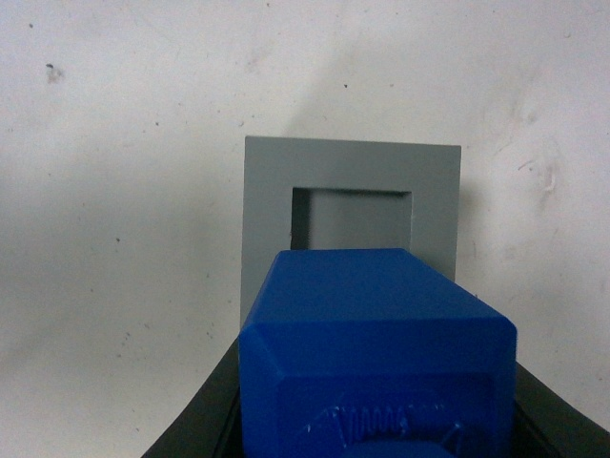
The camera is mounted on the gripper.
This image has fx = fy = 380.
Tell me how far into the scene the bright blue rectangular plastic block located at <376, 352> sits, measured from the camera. 0.059 m.
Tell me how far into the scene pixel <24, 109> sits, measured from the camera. 0.224 m.
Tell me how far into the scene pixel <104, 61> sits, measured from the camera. 0.225 m.
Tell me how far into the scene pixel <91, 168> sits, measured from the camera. 0.226 m.
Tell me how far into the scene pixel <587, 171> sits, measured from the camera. 0.240 m.
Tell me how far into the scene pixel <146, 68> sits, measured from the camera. 0.226 m.
